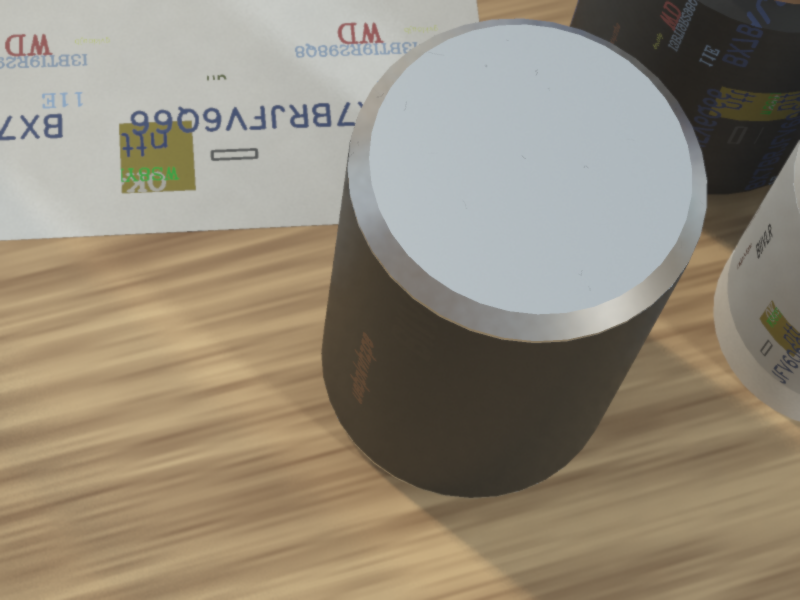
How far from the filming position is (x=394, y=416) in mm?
423

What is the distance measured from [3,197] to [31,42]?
47 mm

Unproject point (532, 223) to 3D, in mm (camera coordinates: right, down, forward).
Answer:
(26, -15, 369)

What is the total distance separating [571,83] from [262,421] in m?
0.131

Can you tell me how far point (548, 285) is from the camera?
36.4cm

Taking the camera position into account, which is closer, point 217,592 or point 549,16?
point 217,592

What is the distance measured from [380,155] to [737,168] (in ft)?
0.466

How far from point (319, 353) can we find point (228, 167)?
0.058 meters

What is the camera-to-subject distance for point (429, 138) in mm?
375

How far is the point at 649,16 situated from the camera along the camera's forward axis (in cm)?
44.0

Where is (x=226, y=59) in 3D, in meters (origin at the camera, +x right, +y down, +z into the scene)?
(-0.047, -0.065, 0.505)

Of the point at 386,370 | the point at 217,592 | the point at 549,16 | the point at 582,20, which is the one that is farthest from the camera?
the point at 549,16

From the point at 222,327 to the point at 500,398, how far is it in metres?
0.105

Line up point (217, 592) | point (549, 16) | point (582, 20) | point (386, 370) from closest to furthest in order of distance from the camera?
point (386, 370) < point (217, 592) < point (582, 20) < point (549, 16)

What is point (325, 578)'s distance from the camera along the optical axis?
17.69 inches

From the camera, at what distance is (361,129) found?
1.237 feet

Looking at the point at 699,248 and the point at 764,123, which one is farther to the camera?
the point at 699,248

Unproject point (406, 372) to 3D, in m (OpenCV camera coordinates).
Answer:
(0.001, 0.016, 0.398)

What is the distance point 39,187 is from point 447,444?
0.136 metres

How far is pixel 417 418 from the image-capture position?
41.6 centimetres

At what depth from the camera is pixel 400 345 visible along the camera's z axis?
389 millimetres

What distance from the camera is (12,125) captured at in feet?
1.610
